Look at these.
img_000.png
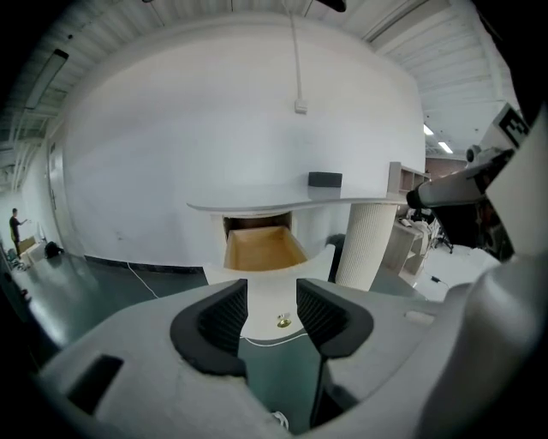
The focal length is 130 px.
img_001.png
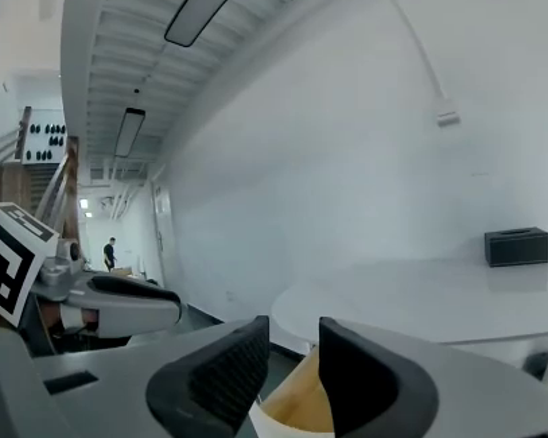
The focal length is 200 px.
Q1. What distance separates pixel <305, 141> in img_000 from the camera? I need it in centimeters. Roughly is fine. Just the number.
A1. 86

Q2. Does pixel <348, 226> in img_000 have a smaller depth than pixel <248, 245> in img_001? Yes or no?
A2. yes

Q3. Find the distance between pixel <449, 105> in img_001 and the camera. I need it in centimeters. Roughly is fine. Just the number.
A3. 57

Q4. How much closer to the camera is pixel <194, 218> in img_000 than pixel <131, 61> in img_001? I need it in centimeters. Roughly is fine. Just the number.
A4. 55

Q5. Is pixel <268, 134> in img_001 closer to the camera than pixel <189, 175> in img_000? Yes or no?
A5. no

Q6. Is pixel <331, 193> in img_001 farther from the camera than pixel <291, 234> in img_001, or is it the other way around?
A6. pixel <291, 234> in img_001

